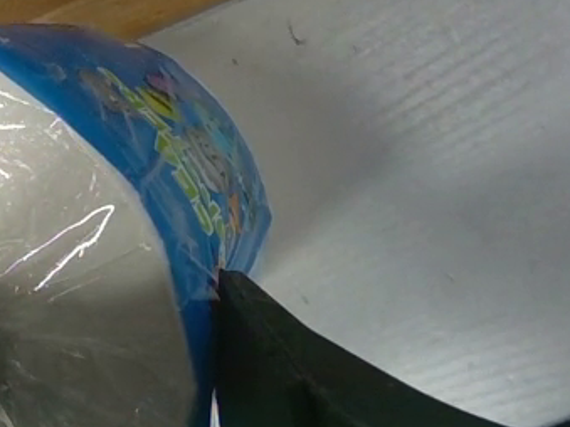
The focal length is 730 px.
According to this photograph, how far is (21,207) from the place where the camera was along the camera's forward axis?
0.114m

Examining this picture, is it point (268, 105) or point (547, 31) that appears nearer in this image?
point (547, 31)

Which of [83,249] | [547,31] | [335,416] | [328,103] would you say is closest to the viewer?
[335,416]

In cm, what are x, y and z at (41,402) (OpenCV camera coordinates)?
(-4.1, 3.3, 12.0)

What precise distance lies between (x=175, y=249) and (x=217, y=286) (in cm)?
2.0

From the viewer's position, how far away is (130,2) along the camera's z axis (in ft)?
0.790

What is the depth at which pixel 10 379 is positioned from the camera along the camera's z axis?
12.0 cm

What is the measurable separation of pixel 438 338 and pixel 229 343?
12.9 centimetres

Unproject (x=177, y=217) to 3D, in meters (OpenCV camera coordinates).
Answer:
(-0.018, 0.001, 0.121)

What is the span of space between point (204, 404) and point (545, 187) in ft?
0.448

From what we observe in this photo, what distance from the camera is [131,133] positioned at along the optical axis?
12.3 centimetres

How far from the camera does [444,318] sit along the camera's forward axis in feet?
0.775

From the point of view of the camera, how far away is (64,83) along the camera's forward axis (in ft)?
0.382

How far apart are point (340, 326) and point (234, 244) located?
0.308 feet

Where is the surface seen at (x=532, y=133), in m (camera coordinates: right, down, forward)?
(0.066, -0.022, 0.222)

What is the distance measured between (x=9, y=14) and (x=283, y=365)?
0.211 metres

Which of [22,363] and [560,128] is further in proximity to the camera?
[560,128]

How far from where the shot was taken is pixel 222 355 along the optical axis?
5.03 inches

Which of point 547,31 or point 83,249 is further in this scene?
point 547,31

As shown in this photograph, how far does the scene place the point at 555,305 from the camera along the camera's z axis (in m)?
0.226

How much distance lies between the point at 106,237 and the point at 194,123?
0.162 feet

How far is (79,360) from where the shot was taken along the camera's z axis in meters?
0.118

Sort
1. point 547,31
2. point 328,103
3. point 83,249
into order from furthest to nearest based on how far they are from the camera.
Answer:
point 328,103 > point 547,31 > point 83,249
